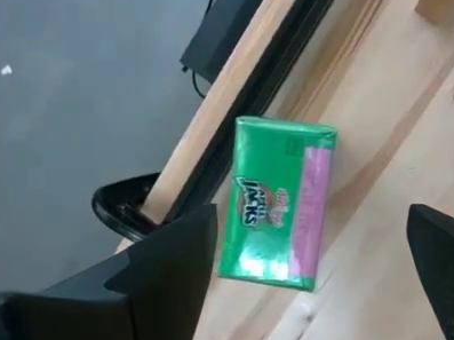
The side of the gripper that the green cereal box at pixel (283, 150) is on is the left.
